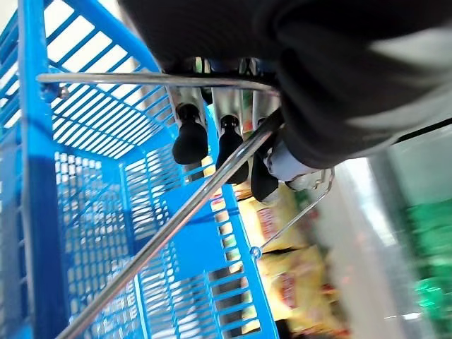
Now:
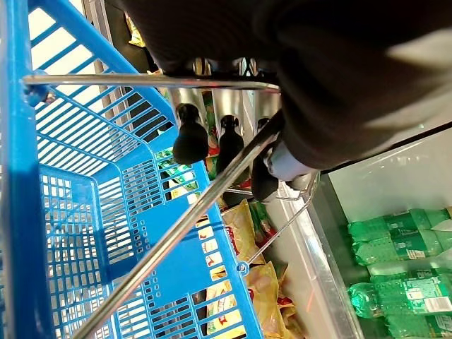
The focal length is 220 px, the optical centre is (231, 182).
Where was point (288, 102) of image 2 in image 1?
on the gripper
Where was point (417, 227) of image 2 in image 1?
out of view
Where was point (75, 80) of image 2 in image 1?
moved
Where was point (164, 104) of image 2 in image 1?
hidden
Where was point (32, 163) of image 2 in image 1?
moved
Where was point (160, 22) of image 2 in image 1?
on the gripper
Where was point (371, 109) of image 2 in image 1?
on the gripper
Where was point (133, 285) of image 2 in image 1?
moved
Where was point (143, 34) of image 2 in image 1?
on the gripper
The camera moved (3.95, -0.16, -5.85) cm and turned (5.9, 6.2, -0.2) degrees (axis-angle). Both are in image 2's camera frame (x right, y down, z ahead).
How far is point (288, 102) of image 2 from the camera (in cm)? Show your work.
In image 1: it moves with the camera, so can't triangulate
Depth by eye ≈ 6.8 cm
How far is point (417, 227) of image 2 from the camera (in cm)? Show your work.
In image 1: out of view, so can't triangulate
Depth by eye ≈ 49.9 cm
